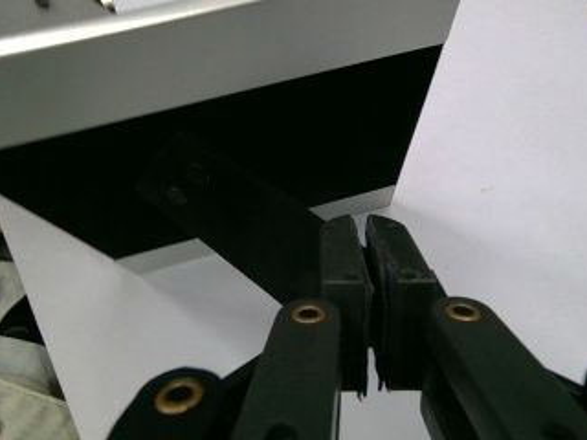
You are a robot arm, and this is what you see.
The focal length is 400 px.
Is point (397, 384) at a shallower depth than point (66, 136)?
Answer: Yes.
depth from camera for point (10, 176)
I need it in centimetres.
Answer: 14.7 cm.
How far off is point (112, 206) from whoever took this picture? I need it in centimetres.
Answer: 17.7 cm.
